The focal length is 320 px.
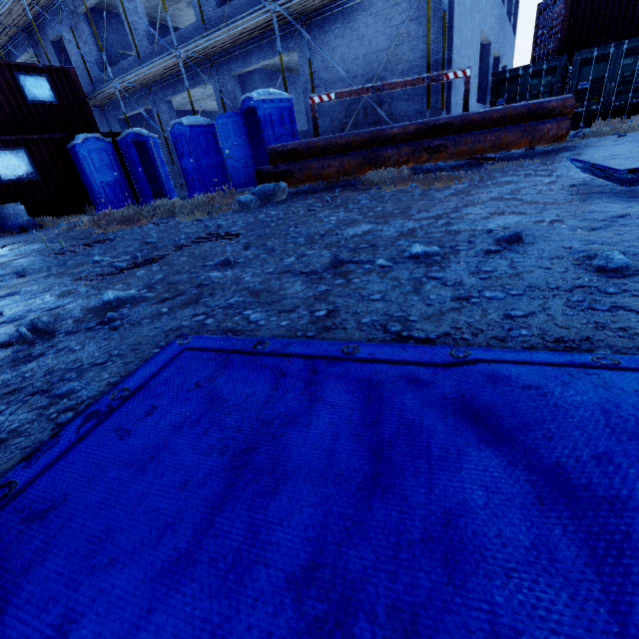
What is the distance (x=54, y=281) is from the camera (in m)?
3.23

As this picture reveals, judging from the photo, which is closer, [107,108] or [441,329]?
[441,329]

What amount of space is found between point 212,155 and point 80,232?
5.85 m

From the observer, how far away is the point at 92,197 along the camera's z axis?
11398mm

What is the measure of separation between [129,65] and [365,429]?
62.9 feet

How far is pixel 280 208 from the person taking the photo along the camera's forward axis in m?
5.48

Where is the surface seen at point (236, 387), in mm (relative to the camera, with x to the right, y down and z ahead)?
(-293, 241, 1124)

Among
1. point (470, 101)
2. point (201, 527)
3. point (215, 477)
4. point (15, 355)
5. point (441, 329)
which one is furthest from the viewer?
point (470, 101)

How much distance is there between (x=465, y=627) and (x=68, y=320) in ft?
8.05

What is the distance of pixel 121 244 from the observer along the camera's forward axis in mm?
4902

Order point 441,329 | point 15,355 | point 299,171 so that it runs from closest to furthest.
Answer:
1. point 441,329
2. point 15,355
3. point 299,171

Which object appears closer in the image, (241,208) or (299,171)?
(241,208)

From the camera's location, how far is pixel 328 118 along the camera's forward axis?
418 inches

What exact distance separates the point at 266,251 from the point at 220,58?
1239cm

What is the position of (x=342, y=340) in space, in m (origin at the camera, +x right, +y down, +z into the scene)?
(0.10, 0.09, 1.29)

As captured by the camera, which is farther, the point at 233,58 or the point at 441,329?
the point at 233,58

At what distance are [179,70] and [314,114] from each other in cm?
918

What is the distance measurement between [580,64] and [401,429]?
17354 mm

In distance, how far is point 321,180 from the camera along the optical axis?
718 centimetres

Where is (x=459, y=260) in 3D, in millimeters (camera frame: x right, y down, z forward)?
(867, -367, 1975)

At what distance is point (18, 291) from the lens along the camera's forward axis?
304 cm

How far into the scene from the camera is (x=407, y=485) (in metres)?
0.72

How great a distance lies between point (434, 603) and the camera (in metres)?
0.53
